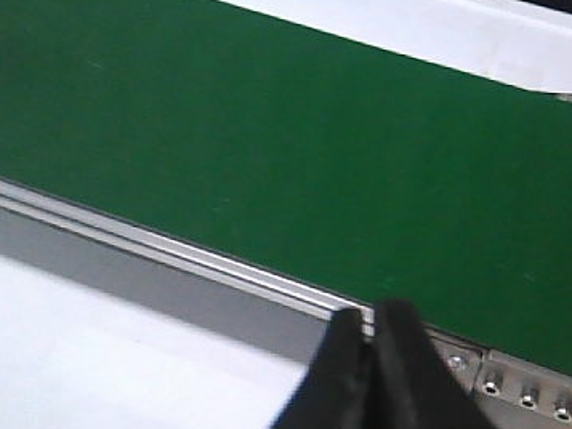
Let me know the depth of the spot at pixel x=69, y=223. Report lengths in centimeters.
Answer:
35.8 centimeters.
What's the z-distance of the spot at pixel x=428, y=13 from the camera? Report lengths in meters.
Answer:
0.533 meters.
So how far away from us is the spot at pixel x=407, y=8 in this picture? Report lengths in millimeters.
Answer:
535 millimeters.
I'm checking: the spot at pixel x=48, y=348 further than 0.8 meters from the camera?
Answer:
No.
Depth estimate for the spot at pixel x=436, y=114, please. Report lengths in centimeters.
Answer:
37.9 centimeters.
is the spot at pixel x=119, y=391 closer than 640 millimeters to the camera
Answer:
Yes.
